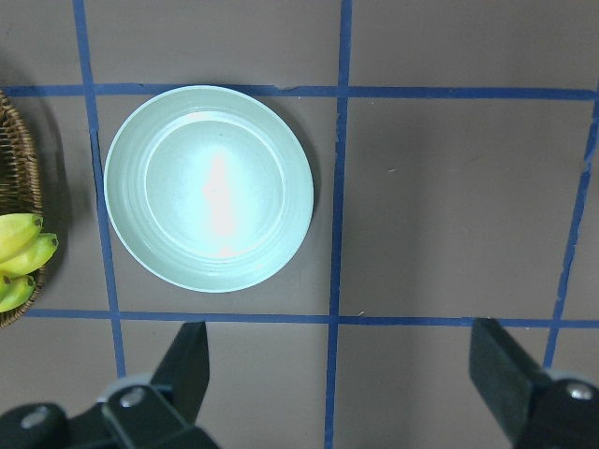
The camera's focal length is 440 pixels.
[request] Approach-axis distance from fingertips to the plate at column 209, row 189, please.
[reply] 0.277 meters
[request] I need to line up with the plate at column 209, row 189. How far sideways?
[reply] 0.114 meters left
